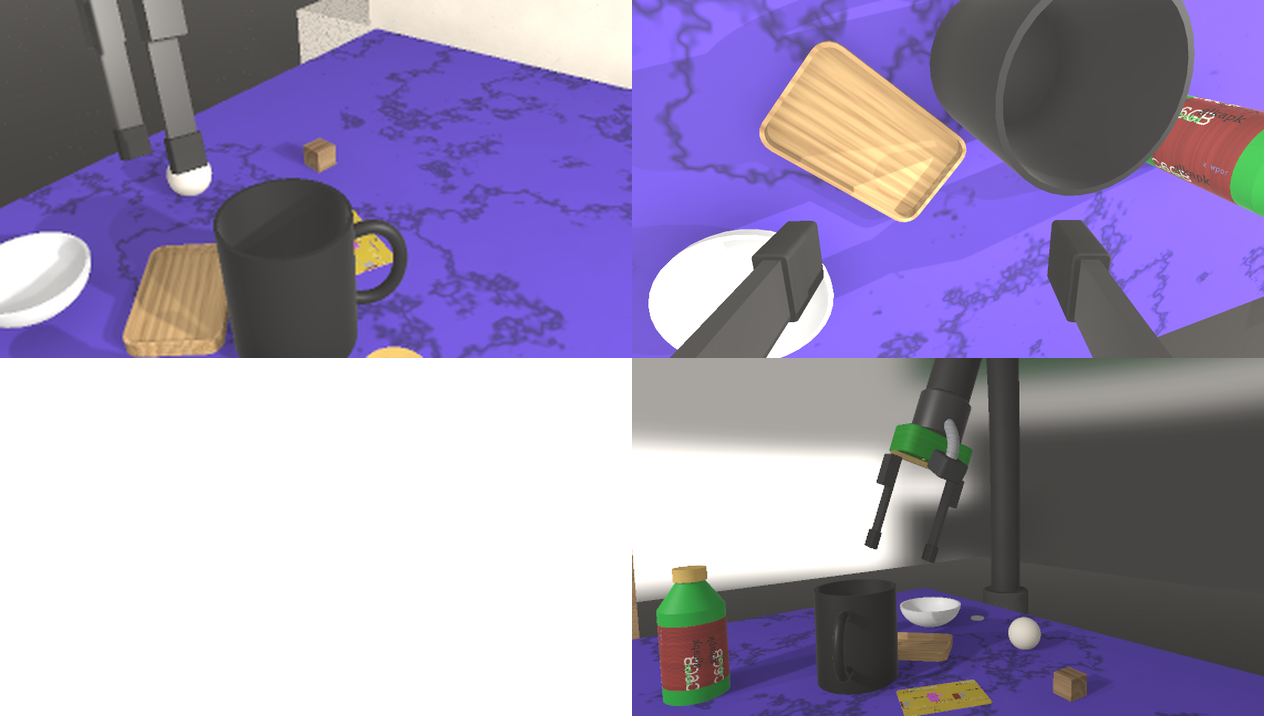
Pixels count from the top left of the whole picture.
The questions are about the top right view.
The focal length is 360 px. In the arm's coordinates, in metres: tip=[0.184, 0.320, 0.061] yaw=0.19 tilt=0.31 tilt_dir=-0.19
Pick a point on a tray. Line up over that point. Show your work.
Tray: pixel (862, 133)
Going straight down, the gripper lands at: (886, 137)
Offset right in the picture ≈ -0.015 m
Offset up in the picture ≈ 0.004 m
Picture right, in the arm's axes = (cos(yaw), sin(yaw)) = (cos(0.19), sin(0.19)) = (0.982, 0.189)
Picture up, in the arm's axes = (-sin(yaw), cos(yaw)) = (-0.189, 0.982)
Move = offset right · picture right + offset up · picture up = -0.015 · (0.982, 0.189) + 0.004 · (-0.189, 0.982) = (-0.015, 0.001) m
Target = tip + move = (0.184, 0.320) + (-0.015, 0.001) = (0.169, 0.321) m
Length of the move = √((-0.015)² + 0.001²) = 0.015 m
Already lined up (within 0.02 m)? 0.015 < 0.02, so yes
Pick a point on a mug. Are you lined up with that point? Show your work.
Mug: pixel (1066, 83)
Going straight down, the gripper lands at: (886, 137)
Offset right in the picture ≈ 0.115 m
Offset up in the picture ≈ 0.029 m
Picture right, in the arm's axes = (cos(yaw), sin(yaw)) = (cos(0.19), sin(0.19)) = (0.982, 0.189)
Picture up, in the arm's axes = (-sin(yaw), cos(yaw)) = (-0.189, 0.982)
Move = offset right · picture right + offset up · picture up = 0.115 · (0.982, 0.189) + 0.029 · (-0.189, 0.982) = (0.107, 0.050) m
Target = tip + move = (0.184, 0.320) + (0.107, 0.050) = (0.291, 0.370) m
Length of the move = √(0.107² + 0.050²) = 0.118 m
Lined up (within 0.02 m)? 0.118 ≥ 0.02, so no
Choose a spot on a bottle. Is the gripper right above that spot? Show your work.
Bottle: pixel (1217, 151)
Going straight down, the gripper lands at: (886, 137)
Offset right in the picture ≈ 0.199 m
Offset up in the picture ≈ -0.010 m
Picture right, in the arm's axes = (cos(yaw), sin(yaw)) = (cos(0.19), sin(0.19)) = (0.982, 0.189)
Picture up, in the arm's axes = (-sin(yaw), cos(yaw)) = (-0.189, 0.982)
Move = offset right · picture right + offset up · picture up = 0.199 · (0.982, 0.189) + (-0.010) · (-0.189, 0.982) = (0.197, 0.028) m
Target = tip + move = (0.184, 0.320) + (0.197, 0.028) = (0.381, 0.348) m
Length of the move = √(0.197² + 0.028²) = 0.199 m
Lined up (within 0.02 m)? 0.199 ≥ 0.02, so no
